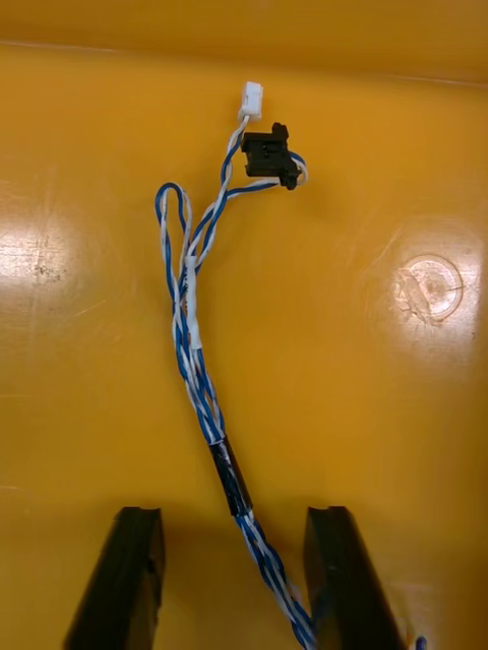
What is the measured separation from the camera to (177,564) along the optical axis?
106 mm

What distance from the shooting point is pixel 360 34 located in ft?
0.327

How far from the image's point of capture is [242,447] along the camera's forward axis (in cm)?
10.6

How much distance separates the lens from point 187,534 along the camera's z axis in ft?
0.347

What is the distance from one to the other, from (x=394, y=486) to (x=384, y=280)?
2.18 inches

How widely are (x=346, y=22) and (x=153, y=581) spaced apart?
139 mm

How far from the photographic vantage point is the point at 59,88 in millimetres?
107

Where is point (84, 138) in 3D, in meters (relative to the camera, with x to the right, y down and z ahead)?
(-0.040, -0.050, 0.107)

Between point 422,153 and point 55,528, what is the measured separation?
5.54 inches

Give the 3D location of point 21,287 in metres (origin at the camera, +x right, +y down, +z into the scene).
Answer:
(-0.057, -0.010, 0.106)

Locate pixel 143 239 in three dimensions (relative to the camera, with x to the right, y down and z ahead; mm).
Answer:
(-24, -23, 107)

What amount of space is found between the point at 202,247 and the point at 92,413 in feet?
0.173

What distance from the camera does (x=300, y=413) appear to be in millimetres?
107

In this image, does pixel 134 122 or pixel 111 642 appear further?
pixel 134 122

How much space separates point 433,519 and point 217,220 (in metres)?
0.097

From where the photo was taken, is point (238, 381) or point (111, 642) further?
point (238, 381)

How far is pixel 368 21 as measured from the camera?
0.319 ft

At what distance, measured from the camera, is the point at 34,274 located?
0.106m

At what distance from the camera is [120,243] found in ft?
0.349

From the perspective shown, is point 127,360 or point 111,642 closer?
point 111,642

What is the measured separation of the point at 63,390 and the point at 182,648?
7.6 cm
